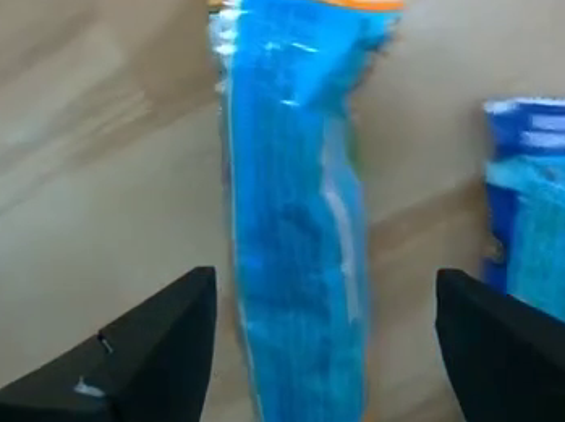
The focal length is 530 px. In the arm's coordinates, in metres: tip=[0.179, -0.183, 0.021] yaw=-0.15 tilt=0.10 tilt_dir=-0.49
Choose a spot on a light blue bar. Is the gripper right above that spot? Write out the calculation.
Light blue bar: at (298, 211)
Going straight down, the gripper lands at: (326, 290)
Gap right in the image ≈ -0.006 m
Gap up in the image ≈ 0.019 m
Image right, in the arm's axes = (cos(yaw), sin(yaw)) = (cos(-0.15), sin(-0.15)) = (0.989, -0.149)
Image up, in the arm's axes = (-sin(yaw), cos(yaw)) = (0.149, 0.989)
Move = gap right × image right + gap up × image up = -0.006 × (0.989, -0.149) + 0.019 × (0.149, 0.989) = (-0.003, 0.020) m
Goal = tip + move = (0.179, -0.183) + (-0.003, 0.020) = (0.176, -0.163) m
Length of the move = √((-0.003)² + 0.020²) = 0.02022 m
Lined up (within 0.02 m)? 0.02022 ≥ 0.02, so no
